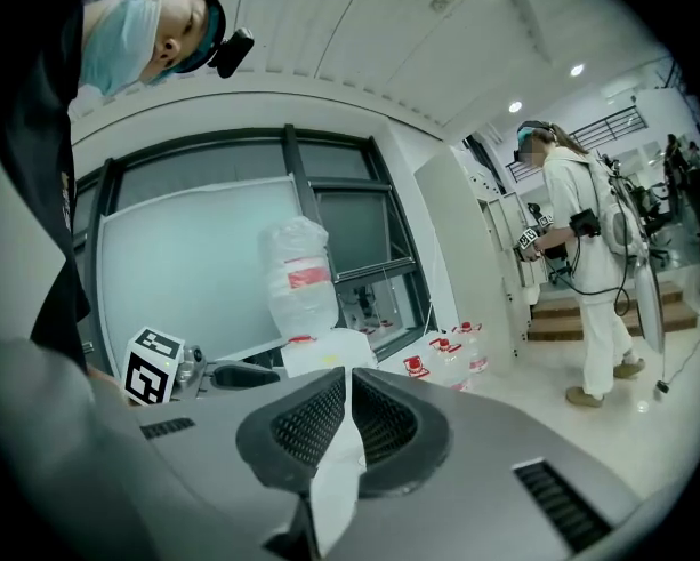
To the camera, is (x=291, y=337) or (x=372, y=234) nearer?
(x=291, y=337)

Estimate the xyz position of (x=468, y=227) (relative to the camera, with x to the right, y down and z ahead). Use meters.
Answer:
(0.956, -0.421, 1.202)

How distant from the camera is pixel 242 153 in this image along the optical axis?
1.254m

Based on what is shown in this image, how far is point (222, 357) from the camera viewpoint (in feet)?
3.223

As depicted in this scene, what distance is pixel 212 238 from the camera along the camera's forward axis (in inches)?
41.23

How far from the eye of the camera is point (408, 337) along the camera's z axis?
1.663 meters

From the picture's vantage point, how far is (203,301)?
98.1cm

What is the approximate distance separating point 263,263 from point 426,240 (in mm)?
1491

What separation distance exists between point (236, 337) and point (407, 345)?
1.442 meters

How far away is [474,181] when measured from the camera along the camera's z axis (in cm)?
114.4

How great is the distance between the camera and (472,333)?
1174mm

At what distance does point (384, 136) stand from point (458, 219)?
135.6cm

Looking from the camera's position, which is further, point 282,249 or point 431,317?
point 431,317

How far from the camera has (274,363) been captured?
121.6 centimetres

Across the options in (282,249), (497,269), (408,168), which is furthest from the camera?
(408,168)

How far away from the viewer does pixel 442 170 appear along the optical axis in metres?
1.247

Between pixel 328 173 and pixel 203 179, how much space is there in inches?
47.42

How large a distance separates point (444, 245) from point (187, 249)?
82.18 inches

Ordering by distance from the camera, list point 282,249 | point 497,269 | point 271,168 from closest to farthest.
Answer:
point 282,249 < point 497,269 < point 271,168

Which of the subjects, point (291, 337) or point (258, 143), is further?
point (258, 143)

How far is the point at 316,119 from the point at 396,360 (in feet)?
7.975

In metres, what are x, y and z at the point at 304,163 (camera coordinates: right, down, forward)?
(-0.464, -1.192, 1.535)

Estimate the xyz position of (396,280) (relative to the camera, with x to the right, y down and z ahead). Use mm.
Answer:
(522, 0, 1885)
